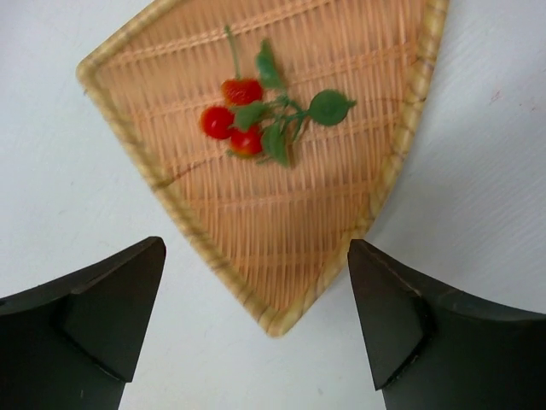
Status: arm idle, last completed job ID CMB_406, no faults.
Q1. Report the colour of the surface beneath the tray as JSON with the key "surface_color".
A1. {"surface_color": "white"}

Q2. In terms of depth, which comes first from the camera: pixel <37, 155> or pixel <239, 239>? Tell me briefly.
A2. pixel <239, 239>

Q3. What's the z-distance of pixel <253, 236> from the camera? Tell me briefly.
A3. That's 23.7 cm.

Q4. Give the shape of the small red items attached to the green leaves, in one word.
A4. Round

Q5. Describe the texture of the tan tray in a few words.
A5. Woven, with fine ribbed strips

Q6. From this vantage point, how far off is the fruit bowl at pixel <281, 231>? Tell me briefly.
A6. I'd estimate 23.3 cm.

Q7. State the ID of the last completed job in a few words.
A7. Job ID CMB_406

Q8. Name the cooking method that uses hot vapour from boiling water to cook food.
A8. Steaming

